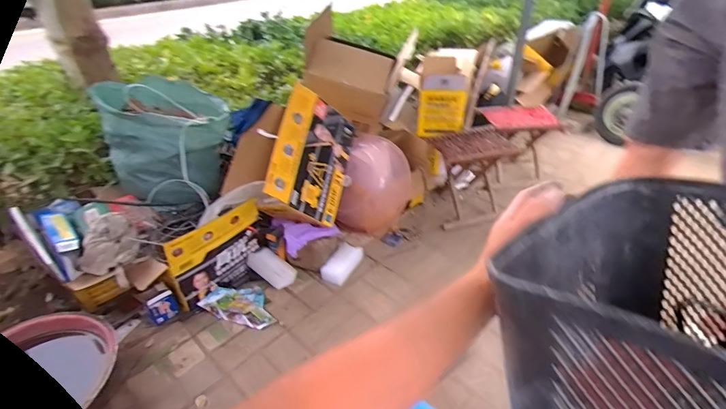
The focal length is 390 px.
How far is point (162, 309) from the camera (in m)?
1.179
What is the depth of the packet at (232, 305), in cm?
123.2
